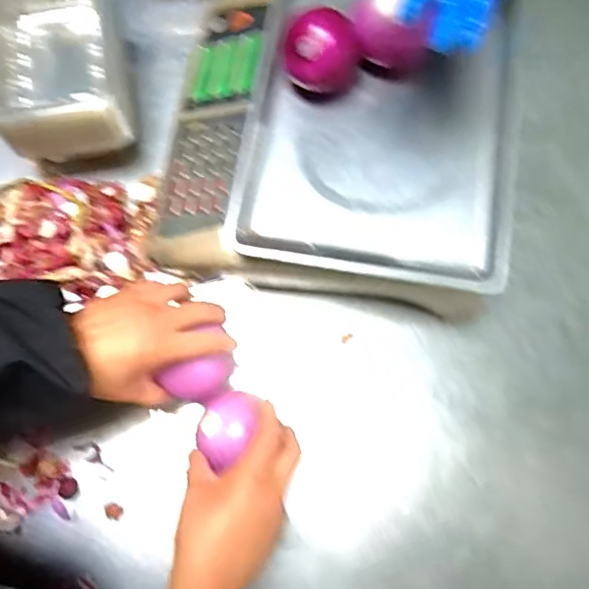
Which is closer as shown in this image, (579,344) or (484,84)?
(484,84)

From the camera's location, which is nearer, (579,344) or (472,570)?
(472,570)

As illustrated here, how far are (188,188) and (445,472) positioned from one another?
1.234 ft

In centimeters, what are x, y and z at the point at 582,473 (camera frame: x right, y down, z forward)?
(26.8, 16.6, 56.4)

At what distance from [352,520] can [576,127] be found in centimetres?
50.3

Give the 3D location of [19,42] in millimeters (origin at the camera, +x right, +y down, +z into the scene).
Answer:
(-291, -266, 590)

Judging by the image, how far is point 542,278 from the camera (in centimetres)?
61.6

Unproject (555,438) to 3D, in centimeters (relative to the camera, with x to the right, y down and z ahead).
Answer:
(24.8, 13.6, 57.3)

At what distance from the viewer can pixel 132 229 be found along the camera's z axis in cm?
61.3

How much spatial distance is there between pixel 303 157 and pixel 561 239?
11.84 inches

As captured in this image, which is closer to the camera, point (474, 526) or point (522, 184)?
point (474, 526)

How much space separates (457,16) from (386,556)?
467mm

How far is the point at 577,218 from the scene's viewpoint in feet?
2.112

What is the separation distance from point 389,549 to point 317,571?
71 mm

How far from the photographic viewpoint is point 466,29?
41.9cm

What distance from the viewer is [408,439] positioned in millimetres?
588

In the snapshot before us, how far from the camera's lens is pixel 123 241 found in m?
0.606

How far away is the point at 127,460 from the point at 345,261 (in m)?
0.290

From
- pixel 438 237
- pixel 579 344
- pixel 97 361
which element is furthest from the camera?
pixel 579 344

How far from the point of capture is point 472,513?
0.555 m

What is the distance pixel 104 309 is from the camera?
0.461 m

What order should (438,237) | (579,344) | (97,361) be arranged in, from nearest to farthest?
(97,361) → (438,237) → (579,344)

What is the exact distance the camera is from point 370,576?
554mm
